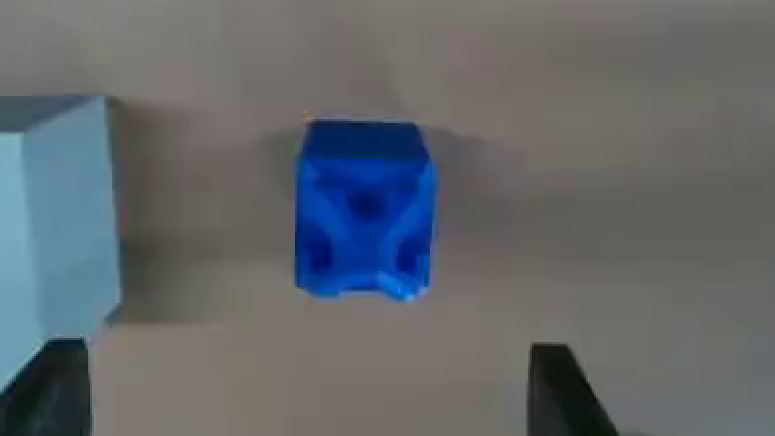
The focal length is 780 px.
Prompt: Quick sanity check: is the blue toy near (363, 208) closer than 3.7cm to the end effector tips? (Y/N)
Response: N

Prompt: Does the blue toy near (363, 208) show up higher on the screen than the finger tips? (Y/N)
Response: Y

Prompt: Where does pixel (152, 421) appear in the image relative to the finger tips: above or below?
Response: below

